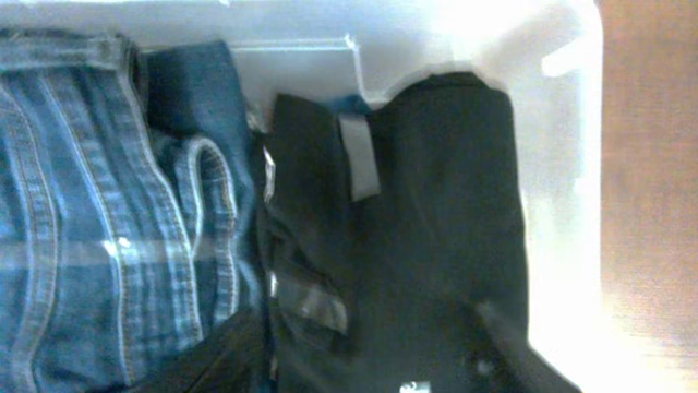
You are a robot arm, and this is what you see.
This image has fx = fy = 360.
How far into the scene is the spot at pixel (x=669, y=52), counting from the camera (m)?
0.282 metres
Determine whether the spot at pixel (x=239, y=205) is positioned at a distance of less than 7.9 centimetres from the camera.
No
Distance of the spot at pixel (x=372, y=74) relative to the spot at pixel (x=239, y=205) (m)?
0.155 metres
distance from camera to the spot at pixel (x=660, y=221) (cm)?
28.4 centimetres
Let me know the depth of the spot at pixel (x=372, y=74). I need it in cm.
28.0 centimetres
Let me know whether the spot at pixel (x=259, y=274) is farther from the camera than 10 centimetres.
Yes
